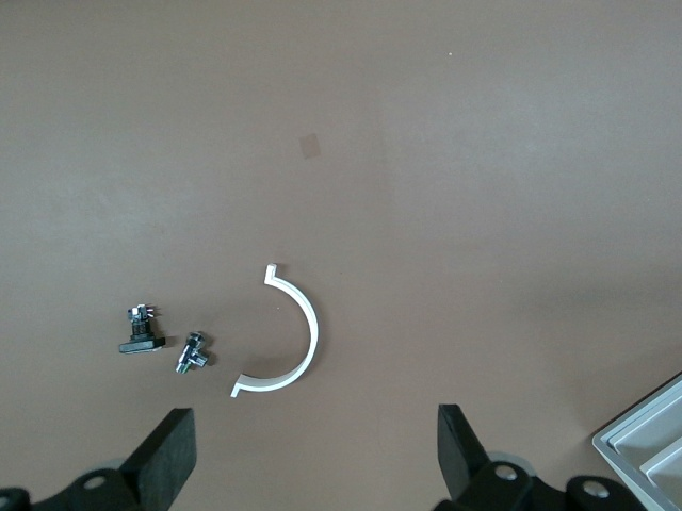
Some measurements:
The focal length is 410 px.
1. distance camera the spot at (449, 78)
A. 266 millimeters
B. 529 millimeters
B. 529 millimeters
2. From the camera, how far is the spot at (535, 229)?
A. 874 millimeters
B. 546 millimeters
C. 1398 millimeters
B. 546 millimeters
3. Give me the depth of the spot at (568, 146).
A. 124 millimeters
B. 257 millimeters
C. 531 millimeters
C. 531 millimeters
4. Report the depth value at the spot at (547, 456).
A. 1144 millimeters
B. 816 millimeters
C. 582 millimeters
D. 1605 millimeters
C. 582 millimeters
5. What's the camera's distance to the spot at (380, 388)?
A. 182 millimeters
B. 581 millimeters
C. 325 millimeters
B. 581 millimeters
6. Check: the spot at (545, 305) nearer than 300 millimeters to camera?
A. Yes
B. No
B. No
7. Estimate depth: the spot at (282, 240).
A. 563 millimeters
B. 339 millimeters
A. 563 millimeters
